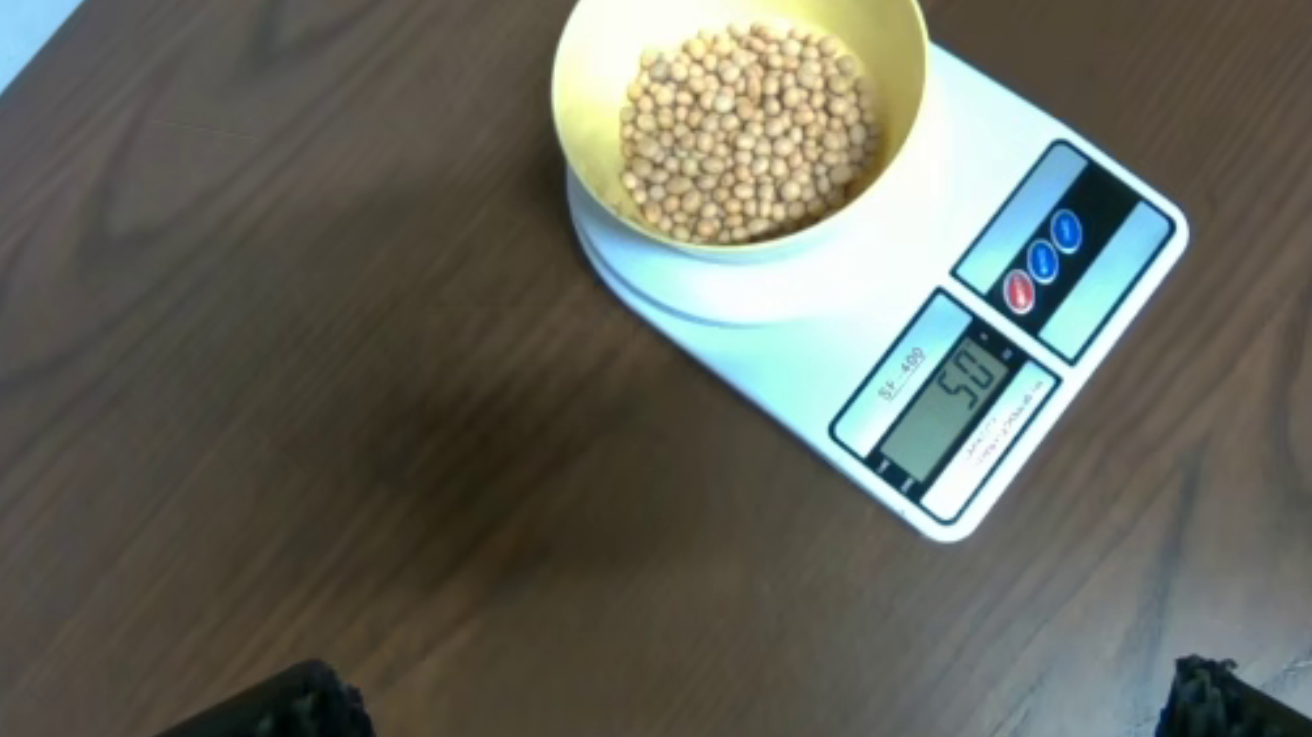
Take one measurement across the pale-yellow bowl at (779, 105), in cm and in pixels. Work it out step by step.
Actual size ≈ 11.7 cm
Edge pixels: (555, 105), (921, 105)
Apparent size = 921 - 555 = 366 px
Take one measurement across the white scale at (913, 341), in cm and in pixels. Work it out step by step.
Actual size ≈ 14.9 cm
Edge pixels: (743, 391), (983, 77)
Apparent size = sqrt((983 - 743)^2 + (391 - 77)^2) = 395 px
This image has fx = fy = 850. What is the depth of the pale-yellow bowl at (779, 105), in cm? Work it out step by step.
Depth = focal length * actual size / apparent size = 850 * 11.7 / 366 = 27.2 cm
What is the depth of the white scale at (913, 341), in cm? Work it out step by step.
Depth = focal length * actual size / apparent size = 850 * 14.9 / 395 = 32.1 cm
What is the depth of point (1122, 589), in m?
0.297
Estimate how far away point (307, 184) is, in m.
0.370
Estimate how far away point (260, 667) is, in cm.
32.5
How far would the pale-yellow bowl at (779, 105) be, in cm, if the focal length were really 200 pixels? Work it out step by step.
Depth = focal length * actual size / apparent size = 200 * 11.7 / 366 = 6.4 cm
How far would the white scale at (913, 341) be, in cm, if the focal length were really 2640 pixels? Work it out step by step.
Depth = focal length * actual size / apparent size = 2640 * 14.9 / 395 = 99.6 cm
